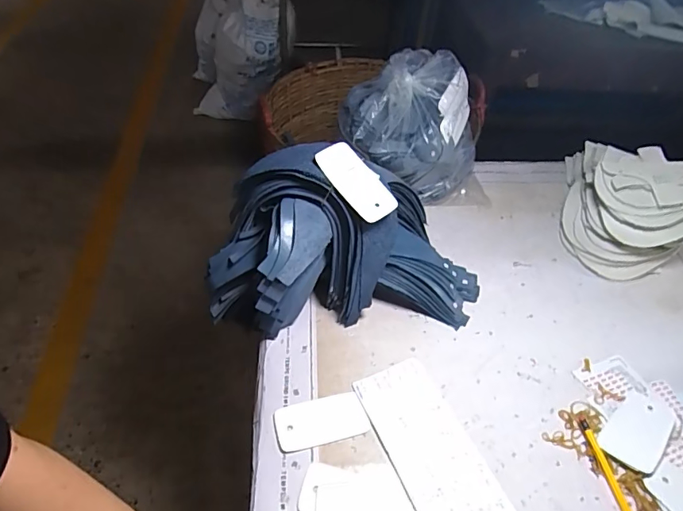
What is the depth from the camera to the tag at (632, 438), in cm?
53.4
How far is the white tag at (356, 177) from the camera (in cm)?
52.7
